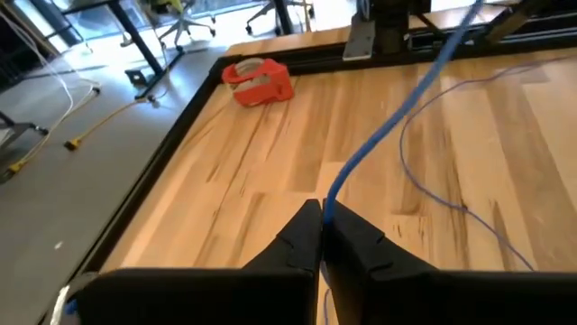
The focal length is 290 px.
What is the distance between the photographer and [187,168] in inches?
19.10

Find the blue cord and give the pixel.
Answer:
[397, 117]

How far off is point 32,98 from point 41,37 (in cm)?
91.7

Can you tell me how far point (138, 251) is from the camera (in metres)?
0.396

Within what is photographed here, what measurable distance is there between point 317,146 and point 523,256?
0.269 meters

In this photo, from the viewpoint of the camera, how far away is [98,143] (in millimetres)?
2352

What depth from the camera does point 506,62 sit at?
0.450 meters

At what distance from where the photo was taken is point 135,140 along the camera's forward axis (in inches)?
87.45

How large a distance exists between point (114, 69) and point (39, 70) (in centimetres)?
141.5

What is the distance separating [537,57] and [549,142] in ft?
0.601

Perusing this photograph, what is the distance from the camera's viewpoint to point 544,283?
34 mm

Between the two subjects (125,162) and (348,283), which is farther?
(125,162)

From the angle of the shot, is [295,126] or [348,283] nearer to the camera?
[348,283]

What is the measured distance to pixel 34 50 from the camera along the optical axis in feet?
11.920

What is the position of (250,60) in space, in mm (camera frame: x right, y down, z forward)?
(-80, -203, 567)

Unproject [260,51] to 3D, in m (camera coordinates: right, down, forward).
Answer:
(-0.074, -0.270, 0.695)

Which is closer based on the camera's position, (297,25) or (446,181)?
(446,181)

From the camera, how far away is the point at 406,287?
4.2 centimetres
